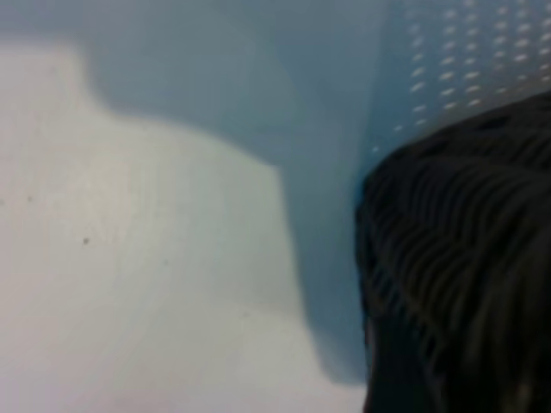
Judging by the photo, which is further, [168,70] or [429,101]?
[429,101]

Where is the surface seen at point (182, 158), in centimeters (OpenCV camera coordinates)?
(-3.5, -1.3, 15.5)

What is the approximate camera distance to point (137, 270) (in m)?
0.171

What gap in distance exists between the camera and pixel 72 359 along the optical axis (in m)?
0.180

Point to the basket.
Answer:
[455,274]

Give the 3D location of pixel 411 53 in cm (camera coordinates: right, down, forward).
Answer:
(4.9, -5.4, 16.9)

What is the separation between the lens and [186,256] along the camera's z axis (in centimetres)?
17.6

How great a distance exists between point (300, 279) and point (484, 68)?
120 mm

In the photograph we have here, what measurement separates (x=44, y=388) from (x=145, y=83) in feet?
0.434

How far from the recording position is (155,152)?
151 mm

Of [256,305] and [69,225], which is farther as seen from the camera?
[256,305]

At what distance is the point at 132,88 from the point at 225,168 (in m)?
0.043

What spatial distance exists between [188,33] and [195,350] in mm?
137

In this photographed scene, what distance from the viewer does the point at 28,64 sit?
12.5 centimetres

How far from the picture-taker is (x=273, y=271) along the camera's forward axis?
0.644ft

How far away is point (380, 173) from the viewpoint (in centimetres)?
18.1

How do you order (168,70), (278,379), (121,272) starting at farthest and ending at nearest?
(278,379), (121,272), (168,70)

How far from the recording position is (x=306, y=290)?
0.210 m
